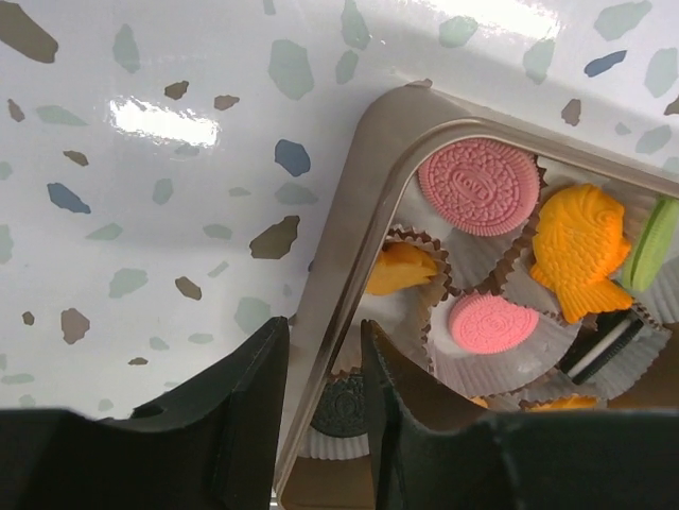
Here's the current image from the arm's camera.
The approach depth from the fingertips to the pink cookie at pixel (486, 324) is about 3.1 cm.
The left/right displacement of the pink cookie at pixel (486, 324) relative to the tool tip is 7.8 cm right.
